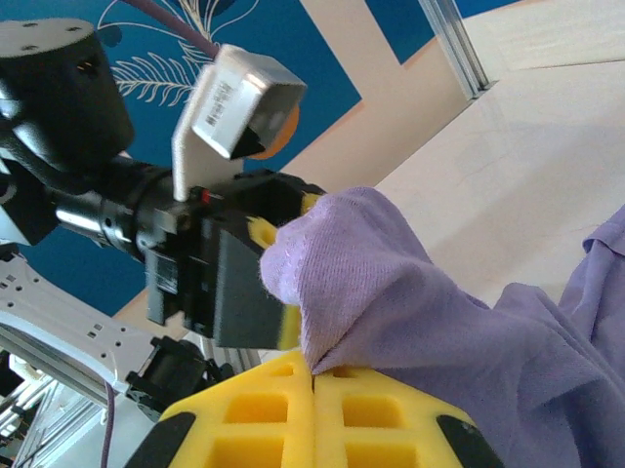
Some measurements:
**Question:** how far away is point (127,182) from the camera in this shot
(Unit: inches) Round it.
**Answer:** around 8 inches

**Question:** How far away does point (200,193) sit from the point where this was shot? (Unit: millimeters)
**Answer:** around 194 millimeters

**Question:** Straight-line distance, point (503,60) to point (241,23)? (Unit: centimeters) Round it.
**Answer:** around 51 centimeters

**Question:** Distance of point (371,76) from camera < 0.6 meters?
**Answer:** no

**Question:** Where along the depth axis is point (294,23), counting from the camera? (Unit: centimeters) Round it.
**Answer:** around 69 centimeters

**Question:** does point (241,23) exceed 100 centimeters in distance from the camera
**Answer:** no

